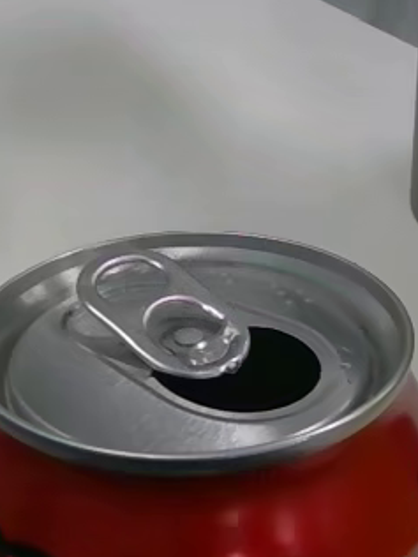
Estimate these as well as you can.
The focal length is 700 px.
Q: Which is closest to the camera between pixel x=149, y=157 and pixel x=293, y=215?
A: pixel x=293, y=215
Q: How long would a straight line from pixel x=240, y=127 to pixel x=149, y=157 be?
A: 6.9 cm
Q: Check if pixel x=240, y=127 is closer to camera than pixel x=371, y=185.
A: nope
